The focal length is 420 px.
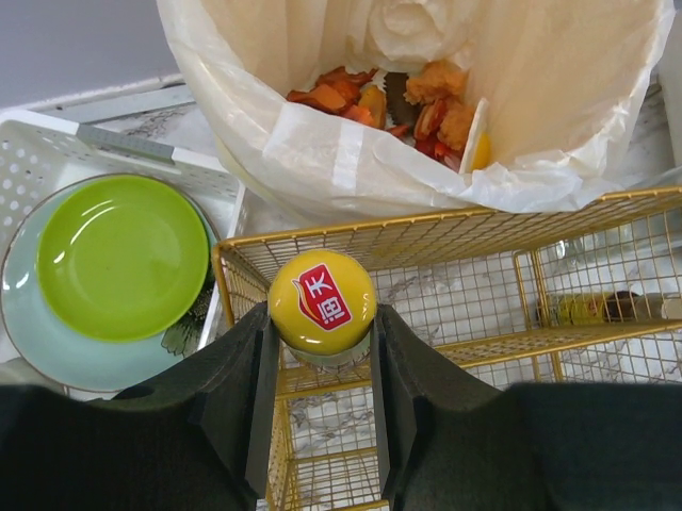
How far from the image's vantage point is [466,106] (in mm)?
389

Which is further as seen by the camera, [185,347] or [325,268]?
[185,347]

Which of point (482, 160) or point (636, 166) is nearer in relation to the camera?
point (482, 160)

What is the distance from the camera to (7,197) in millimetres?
360

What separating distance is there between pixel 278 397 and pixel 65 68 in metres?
0.39

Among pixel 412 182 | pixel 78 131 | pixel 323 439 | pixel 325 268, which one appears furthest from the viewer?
pixel 323 439

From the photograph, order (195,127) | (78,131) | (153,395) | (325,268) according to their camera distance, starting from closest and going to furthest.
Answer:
(153,395), (325,268), (78,131), (195,127)

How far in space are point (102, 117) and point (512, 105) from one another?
0.40 metres

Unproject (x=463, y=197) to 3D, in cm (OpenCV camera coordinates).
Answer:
(4.8, -2.6, 17.0)

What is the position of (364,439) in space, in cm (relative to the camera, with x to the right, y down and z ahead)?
(2.0, 17.1, 39.8)

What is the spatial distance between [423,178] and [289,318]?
0.09 meters

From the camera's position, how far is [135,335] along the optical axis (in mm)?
369

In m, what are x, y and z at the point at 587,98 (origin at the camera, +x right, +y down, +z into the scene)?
(0.130, -0.087, 0.221)

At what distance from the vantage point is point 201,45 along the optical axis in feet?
0.58

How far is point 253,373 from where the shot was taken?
0.10 m

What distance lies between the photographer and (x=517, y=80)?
12.45 inches

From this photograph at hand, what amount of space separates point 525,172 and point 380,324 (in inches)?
4.08

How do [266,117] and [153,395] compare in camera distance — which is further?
[266,117]

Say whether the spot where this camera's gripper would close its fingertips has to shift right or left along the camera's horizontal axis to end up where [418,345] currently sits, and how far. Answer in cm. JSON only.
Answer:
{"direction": "right", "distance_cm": 2.4}

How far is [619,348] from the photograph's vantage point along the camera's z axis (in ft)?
1.40

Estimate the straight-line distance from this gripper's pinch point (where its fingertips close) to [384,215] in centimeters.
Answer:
5.8

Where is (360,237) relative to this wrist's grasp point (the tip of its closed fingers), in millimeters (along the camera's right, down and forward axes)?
(15, -30, 55)

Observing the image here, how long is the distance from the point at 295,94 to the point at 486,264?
0.26 metres

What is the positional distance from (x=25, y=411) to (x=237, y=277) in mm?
168

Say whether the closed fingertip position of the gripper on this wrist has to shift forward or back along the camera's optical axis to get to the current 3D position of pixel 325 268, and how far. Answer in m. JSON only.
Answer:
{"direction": "back", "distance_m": 0.025}

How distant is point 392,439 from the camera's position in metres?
0.09

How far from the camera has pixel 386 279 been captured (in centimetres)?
41.8
